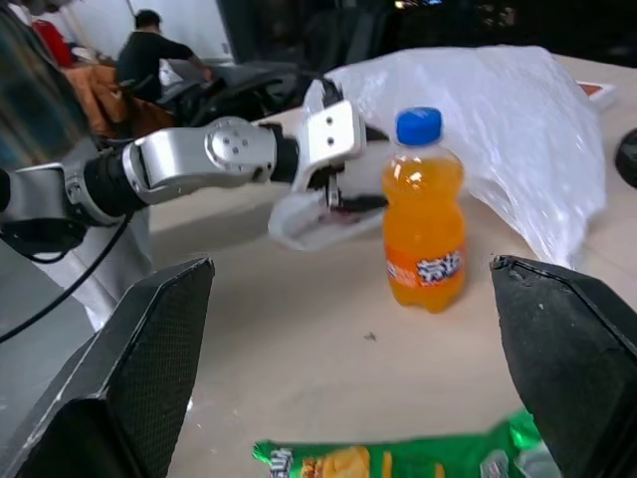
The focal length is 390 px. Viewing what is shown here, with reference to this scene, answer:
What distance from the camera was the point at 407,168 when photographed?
253 millimetres

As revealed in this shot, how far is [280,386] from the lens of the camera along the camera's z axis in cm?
28.6

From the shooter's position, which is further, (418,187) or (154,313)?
(418,187)

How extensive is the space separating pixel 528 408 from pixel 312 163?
0.283 meters

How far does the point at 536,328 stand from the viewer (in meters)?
0.079

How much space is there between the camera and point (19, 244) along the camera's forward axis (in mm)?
344

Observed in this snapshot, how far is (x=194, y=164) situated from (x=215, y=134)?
1.23 inches

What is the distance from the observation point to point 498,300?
0.317 feet

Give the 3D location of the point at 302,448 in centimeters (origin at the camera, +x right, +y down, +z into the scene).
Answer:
(-0.5, 11.0, 20.3)

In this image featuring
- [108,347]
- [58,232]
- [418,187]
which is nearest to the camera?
[108,347]

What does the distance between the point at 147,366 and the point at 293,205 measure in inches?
15.15

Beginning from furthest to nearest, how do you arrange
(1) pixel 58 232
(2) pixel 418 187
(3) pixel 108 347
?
(1) pixel 58 232 > (2) pixel 418 187 > (3) pixel 108 347

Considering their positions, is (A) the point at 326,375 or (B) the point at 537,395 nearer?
(B) the point at 537,395

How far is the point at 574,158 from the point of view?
1.010 ft

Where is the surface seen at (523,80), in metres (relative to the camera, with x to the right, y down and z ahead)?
(0.188, -0.142, 0.346)

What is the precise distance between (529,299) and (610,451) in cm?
3.0

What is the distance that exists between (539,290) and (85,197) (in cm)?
37.2

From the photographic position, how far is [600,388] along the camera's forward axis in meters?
0.063

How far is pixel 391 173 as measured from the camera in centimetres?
26.1

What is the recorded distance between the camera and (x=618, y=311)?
0.214 feet

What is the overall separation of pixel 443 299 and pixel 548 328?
0.733ft

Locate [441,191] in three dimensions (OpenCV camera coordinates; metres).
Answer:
(0.082, -0.030, 0.248)

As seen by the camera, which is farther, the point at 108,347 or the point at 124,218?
the point at 124,218
